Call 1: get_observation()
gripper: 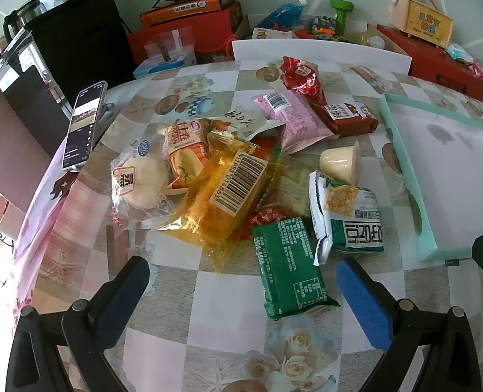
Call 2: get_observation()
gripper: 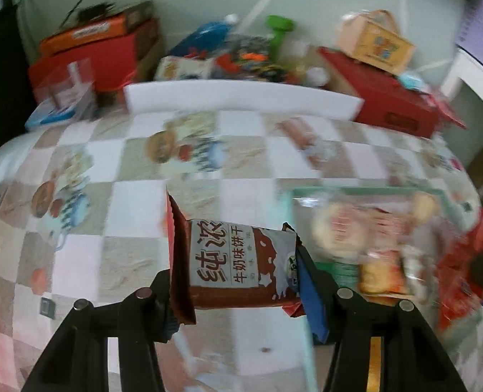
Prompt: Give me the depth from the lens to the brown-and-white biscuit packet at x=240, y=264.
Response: 9.1cm

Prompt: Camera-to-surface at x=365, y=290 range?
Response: 16.5cm

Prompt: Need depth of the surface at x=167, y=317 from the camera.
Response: 6.9cm

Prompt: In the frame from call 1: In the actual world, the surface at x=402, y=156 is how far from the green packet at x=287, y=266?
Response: 17.8cm

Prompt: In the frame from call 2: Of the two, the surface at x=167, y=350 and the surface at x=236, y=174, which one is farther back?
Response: The surface at x=236, y=174

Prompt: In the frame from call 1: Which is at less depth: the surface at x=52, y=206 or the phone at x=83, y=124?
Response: The surface at x=52, y=206

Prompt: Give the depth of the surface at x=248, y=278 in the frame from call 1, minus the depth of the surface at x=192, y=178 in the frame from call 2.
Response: -6.5cm

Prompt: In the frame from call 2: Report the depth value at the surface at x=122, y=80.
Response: 35.7cm

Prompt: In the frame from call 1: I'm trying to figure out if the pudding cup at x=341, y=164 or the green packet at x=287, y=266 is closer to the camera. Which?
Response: The green packet

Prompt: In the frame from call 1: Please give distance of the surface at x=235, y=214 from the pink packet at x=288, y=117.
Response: 12.6cm

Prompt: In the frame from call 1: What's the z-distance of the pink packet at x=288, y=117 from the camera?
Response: 22.1cm

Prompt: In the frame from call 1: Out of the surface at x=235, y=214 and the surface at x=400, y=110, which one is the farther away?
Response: The surface at x=400, y=110

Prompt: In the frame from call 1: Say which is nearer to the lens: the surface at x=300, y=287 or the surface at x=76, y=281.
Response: The surface at x=300, y=287

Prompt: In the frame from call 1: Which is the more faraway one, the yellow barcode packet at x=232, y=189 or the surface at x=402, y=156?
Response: The surface at x=402, y=156

